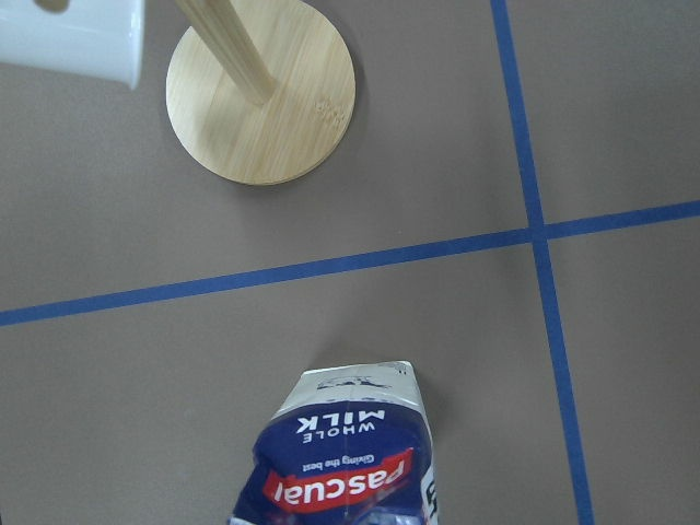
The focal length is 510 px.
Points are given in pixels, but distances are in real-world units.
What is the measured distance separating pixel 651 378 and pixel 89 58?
369 millimetres

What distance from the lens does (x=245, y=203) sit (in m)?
0.353

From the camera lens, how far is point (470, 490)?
1.113 ft

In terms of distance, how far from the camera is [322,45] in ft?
1.112

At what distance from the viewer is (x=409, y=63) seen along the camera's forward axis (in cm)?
34.7

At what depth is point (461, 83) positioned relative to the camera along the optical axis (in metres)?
0.345

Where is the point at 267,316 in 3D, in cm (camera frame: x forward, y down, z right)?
(35.0, 3.5, -5.7)

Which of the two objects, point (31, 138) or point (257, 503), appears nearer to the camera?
point (257, 503)

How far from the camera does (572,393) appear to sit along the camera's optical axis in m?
0.336

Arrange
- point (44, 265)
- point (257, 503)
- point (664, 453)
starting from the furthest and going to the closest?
point (44, 265), point (664, 453), point (257, 503)

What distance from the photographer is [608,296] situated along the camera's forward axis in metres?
0.336

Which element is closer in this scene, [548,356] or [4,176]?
[548,356]

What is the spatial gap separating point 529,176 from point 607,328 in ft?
0.370

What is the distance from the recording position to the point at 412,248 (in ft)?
1.131

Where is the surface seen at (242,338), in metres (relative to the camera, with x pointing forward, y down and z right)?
(0.351, 0.050, -0.075)

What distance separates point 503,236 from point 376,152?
10.3 cm

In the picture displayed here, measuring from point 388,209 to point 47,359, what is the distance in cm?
26.3

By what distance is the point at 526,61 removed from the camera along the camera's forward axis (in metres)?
0.342

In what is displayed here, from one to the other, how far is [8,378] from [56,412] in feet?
0.142

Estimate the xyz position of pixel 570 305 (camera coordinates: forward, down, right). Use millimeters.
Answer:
(337, 27, 146)

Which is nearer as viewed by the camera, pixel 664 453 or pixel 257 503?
pixel 257 503

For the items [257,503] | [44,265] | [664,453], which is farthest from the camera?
[44,265]

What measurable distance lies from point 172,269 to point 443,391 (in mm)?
204
